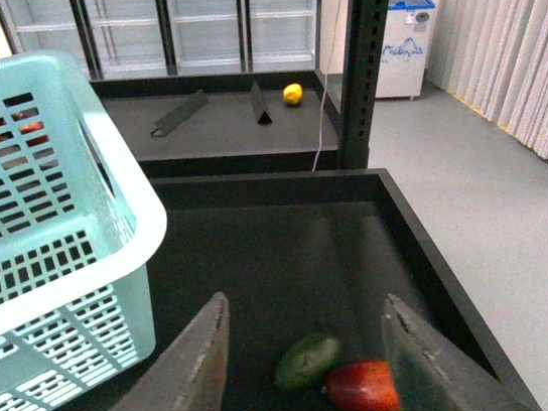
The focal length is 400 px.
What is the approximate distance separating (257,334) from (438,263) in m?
0.31

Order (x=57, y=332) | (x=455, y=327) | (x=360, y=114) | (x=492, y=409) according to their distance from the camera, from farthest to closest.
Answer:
(x=360, y=114), (x=455, y=327), (x=57, y=332), (x=492, y=409)

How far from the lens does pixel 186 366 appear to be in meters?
0.07

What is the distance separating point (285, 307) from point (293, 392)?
150 mm

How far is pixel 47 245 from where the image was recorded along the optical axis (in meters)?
0.46

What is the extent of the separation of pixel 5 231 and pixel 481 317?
0.60 metres

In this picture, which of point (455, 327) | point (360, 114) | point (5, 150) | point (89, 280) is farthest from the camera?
point (360, 114)

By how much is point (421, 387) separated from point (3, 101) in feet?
1.43

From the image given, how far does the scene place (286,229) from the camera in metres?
0.81

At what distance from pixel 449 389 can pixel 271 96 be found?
1.51 meters

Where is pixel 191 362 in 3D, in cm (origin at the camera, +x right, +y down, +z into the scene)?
(-1.5, 2.9, 7.2)

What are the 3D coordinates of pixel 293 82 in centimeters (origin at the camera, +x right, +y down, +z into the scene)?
(7.5, -47.2, 155.3)

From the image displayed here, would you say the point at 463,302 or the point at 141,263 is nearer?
the point at 141,263

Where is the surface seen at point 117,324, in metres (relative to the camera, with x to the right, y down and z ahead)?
(-0.111, 0.085, 0.280)

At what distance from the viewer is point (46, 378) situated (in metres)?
0.28

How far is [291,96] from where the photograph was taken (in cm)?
140.5

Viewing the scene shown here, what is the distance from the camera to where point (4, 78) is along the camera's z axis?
14.34 inches

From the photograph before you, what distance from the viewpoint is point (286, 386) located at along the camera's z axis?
0.49 meters

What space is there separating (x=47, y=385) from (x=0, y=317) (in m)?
0.14

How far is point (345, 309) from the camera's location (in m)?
0.63

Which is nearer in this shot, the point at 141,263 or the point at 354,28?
the point at 141,263

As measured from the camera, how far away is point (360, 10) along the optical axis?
0.73 meters
